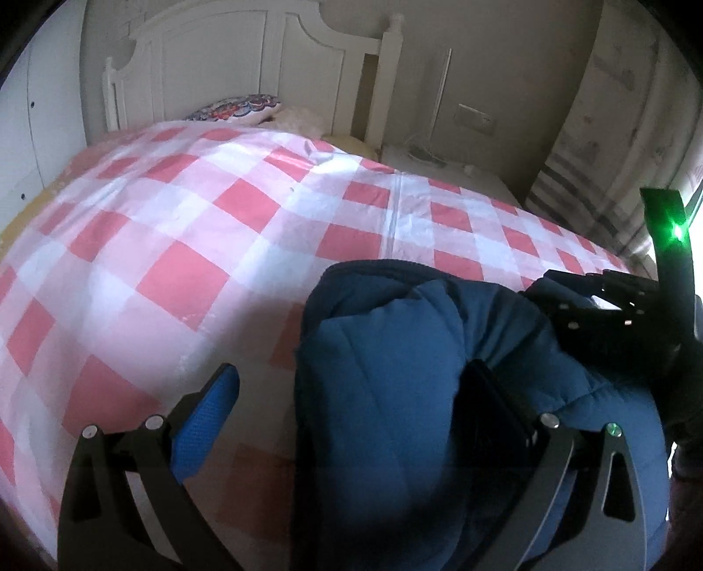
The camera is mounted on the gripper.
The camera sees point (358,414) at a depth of 3.3 in.
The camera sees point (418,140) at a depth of 36.4 in.
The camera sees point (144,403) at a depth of 4.4 in.
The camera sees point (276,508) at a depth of 4.1 in.
